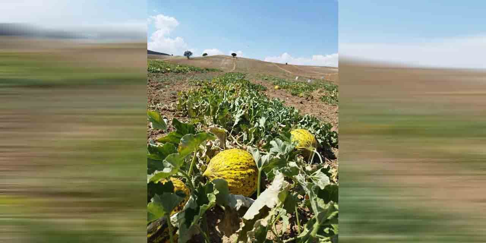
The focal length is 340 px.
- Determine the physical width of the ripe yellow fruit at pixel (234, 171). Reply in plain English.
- Approximately 19.3cm.
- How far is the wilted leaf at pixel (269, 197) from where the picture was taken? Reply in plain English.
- It's roughly 105.5cm from the lens.
